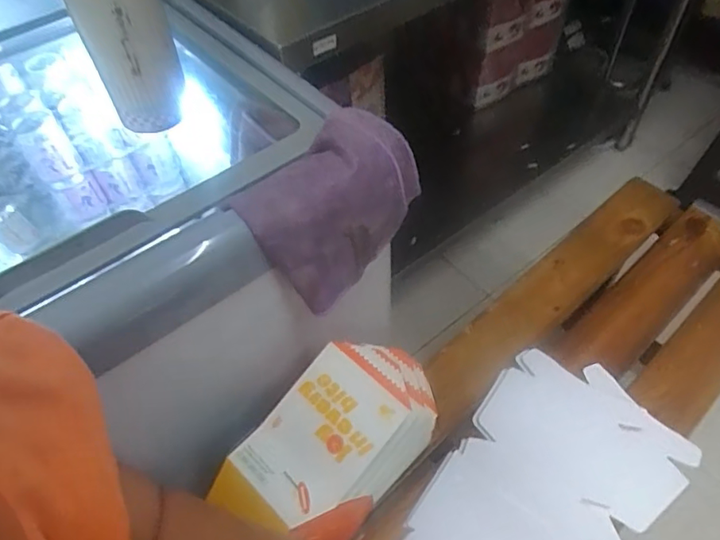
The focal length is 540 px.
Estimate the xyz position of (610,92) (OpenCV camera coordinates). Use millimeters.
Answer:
(752, -533, 1624)

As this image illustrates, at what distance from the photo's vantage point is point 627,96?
5.248ft

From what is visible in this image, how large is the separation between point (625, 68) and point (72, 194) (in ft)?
5.098

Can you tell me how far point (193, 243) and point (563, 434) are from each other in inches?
19.73

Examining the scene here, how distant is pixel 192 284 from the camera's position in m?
0.447

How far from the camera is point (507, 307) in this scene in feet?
2.567

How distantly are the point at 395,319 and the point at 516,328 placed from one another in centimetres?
49.1

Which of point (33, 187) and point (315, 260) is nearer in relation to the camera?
point (315, 260)

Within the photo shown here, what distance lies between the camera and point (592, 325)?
769mm

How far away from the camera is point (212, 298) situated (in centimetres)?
45.5

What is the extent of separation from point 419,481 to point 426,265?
0.679m

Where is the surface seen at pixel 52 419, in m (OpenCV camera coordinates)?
(-0.143, 0.069, 0.251)

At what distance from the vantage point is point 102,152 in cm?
79.9

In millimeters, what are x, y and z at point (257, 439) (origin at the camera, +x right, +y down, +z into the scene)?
(-99, 164, 524)

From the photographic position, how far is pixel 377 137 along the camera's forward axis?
493 millimetres

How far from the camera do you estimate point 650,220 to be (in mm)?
892

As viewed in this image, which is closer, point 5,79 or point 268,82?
point 268,82

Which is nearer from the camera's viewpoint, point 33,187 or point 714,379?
point 714,379

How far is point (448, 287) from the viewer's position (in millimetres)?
1310

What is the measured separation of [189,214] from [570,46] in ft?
5.617

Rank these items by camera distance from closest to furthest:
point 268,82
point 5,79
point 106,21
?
point 106,21 < point 268,82 < point 5,79

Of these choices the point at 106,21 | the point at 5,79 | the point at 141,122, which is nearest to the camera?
the point at 106,21

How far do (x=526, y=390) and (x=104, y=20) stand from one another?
0.617 m
